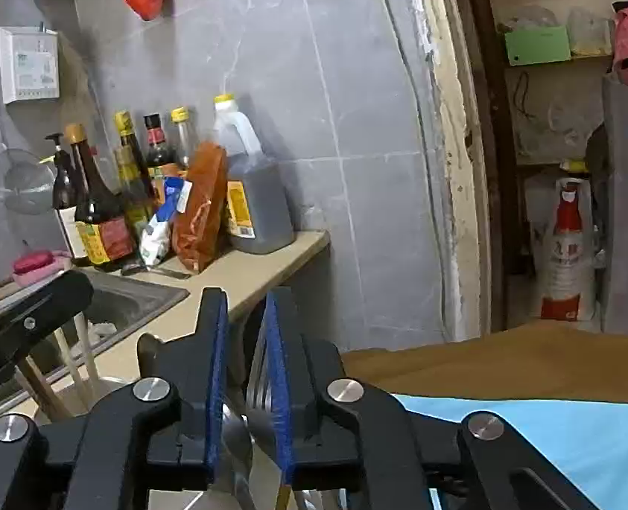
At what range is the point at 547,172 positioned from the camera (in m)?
1.669

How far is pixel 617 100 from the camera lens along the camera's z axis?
94.2 cm

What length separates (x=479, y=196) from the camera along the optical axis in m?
0.647

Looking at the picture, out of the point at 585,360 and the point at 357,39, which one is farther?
the point at 357,39

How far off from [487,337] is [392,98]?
1.211 feet

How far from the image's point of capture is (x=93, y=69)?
87.4cm

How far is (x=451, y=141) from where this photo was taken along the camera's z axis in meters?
0.610

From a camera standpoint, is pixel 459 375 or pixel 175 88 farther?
pixel 175 88

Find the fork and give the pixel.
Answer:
[260,386]

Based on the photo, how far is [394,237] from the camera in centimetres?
70.6

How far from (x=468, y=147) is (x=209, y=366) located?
23.72 inches

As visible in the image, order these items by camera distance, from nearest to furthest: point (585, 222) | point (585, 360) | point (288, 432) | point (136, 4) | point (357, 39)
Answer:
point (288, 432), point (585, 360), point (357, 39), point (136, 4), point (585, 222)

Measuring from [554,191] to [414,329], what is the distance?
1.092 m

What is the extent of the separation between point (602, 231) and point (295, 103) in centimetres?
124.5

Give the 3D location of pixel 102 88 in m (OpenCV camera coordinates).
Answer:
(-0.466, -0.365, 0.889)

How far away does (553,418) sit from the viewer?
271 millimetres

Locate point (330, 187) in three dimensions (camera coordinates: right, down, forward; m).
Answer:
(0.027, -0.106, 0.725)

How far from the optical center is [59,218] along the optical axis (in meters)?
0.769
